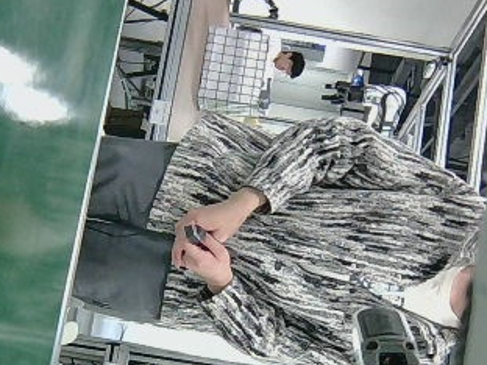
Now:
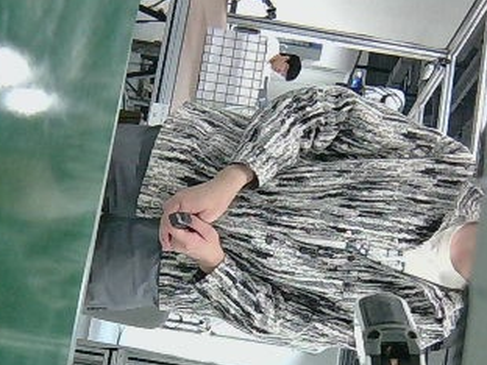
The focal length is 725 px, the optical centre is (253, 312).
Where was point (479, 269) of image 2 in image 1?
moved
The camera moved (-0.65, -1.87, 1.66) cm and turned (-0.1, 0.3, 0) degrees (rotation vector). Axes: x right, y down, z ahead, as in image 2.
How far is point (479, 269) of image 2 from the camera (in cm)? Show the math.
Match in image 1: it moved, so can't triangulate
Depth ≈ 13.8 cm
